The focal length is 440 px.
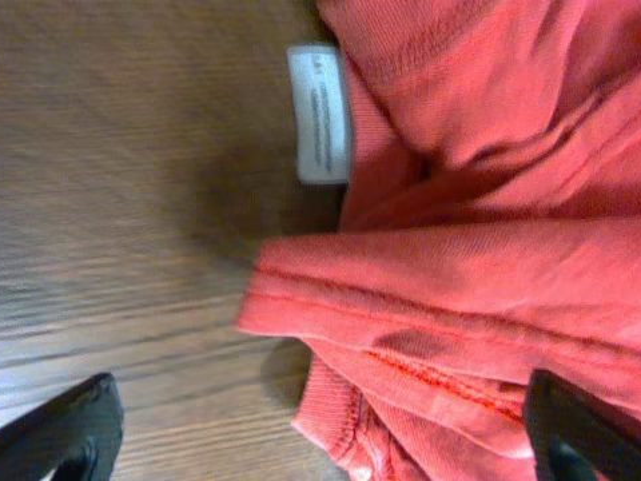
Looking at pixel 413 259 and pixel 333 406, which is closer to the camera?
pixel 413 259

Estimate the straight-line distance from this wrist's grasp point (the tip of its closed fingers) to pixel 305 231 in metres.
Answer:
0.047

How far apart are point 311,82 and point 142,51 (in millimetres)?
42

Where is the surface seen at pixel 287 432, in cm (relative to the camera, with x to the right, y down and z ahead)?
(-1.1, 6.3, 14.1)

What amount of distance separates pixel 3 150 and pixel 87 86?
2.5cm

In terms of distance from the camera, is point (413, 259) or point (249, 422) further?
point (249, 422)

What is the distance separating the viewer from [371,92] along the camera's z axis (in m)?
0.113

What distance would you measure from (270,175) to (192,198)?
0.070 ft

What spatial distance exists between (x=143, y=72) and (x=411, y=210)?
0.077m

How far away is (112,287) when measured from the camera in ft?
0.382

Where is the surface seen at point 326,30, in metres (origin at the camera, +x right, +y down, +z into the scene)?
(0.002, -0.055, 0.113)

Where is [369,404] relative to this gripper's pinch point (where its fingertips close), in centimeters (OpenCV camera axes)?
(1.5, 1.7, 3.9)

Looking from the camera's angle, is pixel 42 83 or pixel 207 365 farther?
pixel 207 365

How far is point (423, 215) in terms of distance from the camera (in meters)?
0.119

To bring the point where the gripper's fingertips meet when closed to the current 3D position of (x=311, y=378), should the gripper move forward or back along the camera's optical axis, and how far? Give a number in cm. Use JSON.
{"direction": "forward", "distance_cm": 3.3}

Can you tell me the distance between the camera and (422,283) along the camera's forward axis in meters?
0.108

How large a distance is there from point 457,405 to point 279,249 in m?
0.074

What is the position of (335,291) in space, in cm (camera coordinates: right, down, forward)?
(0.4, 1.2, 10.5)

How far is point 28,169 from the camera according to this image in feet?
0.344

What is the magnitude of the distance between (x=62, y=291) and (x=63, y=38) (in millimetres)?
62

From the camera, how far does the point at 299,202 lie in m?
0.122

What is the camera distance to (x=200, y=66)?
10.8 cm

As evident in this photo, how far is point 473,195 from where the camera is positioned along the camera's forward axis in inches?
4.69

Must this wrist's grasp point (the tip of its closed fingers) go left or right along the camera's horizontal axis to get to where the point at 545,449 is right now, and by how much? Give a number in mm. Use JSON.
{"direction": "right", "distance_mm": 45}

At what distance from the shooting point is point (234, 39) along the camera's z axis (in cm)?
10.8
